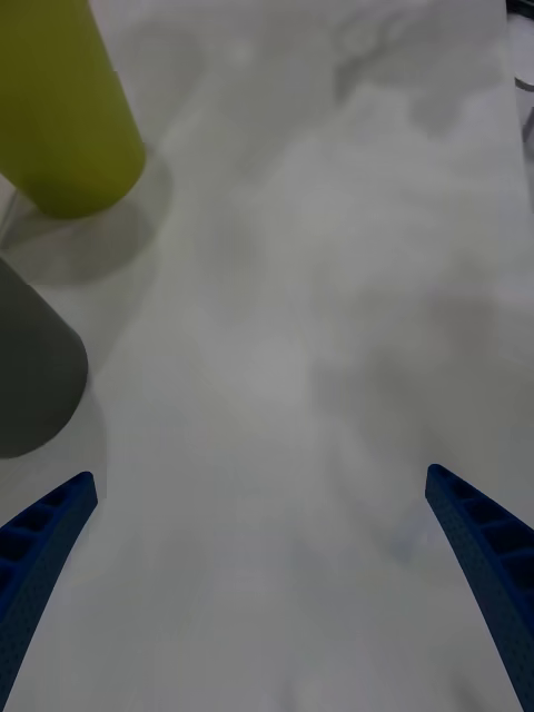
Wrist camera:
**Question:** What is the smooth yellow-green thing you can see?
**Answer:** a cup-like cylindrical object

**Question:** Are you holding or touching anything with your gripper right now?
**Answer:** No, your gripper is open with nothing between its fingers.

**Question:** Work out how far the surface at (155, 468) is from the camera's viewpoint.
**Answer:** 394 millimetres.

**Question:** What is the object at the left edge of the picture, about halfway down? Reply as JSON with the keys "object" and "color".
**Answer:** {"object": "cylindrical object, like a cup", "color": "dark grey"}

